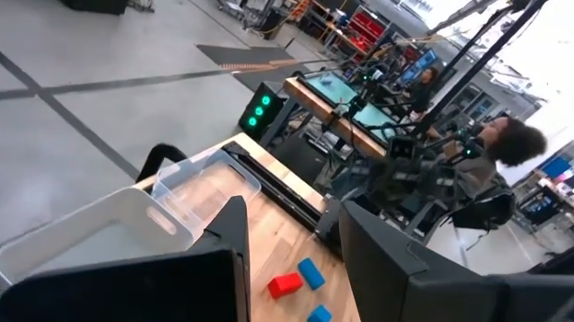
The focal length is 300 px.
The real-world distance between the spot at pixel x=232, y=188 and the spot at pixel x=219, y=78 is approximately 10 feet.
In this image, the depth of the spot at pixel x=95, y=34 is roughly 9 feet.
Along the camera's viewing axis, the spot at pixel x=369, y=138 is 6 feet out.
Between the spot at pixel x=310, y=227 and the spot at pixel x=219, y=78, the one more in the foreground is the spot at pixel x=310, y=227.
